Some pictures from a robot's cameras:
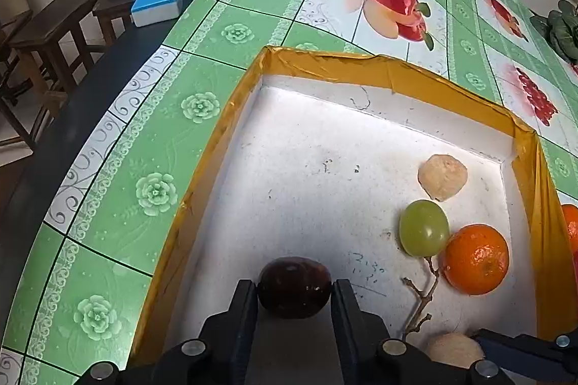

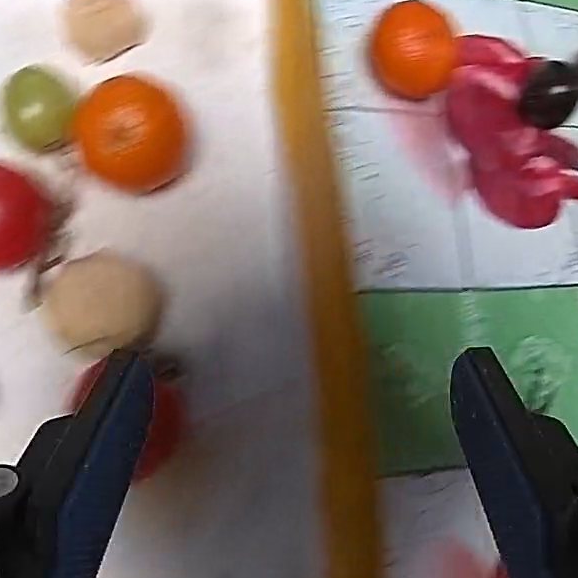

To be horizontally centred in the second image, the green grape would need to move right.
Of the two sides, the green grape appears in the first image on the right.
